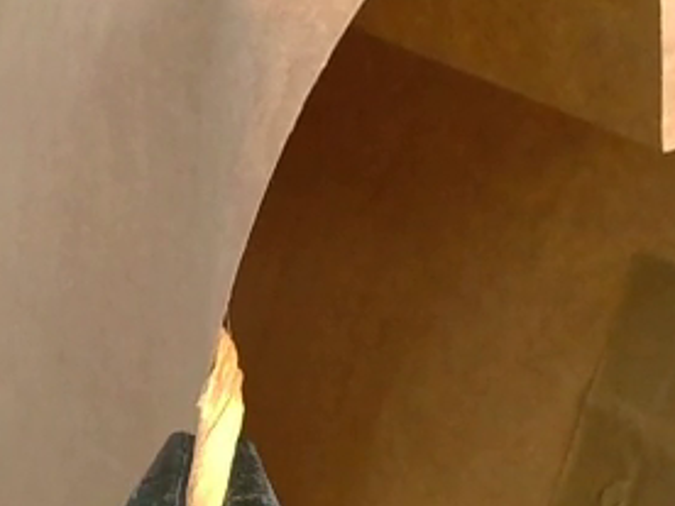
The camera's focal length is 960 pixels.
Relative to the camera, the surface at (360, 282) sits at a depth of 27 cm.
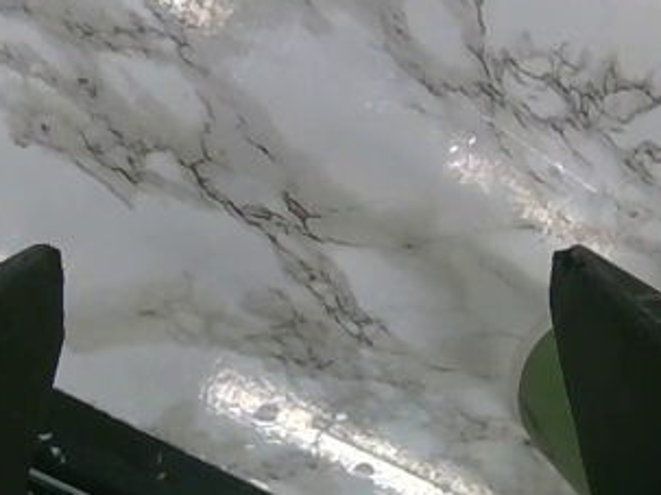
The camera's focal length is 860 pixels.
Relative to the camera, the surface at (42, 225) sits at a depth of 31 cm.
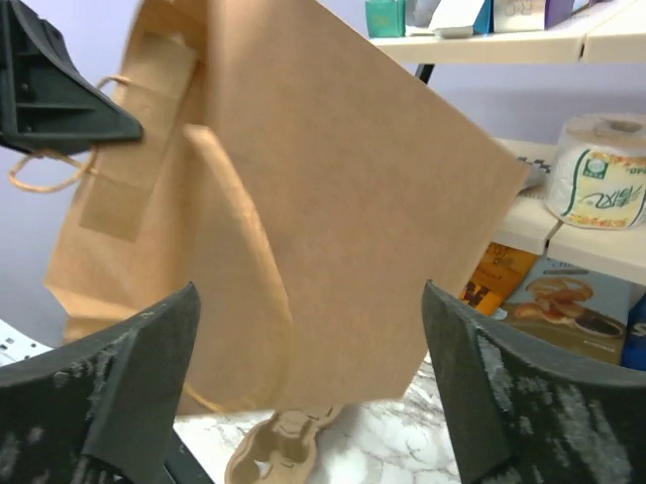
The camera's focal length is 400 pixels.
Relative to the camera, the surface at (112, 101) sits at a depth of 29 cm.
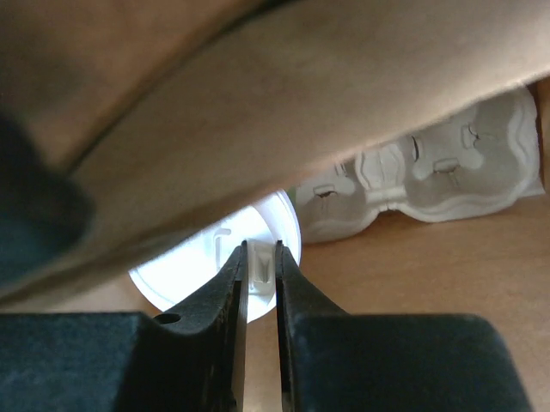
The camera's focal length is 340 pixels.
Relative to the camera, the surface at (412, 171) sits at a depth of 21 cm.
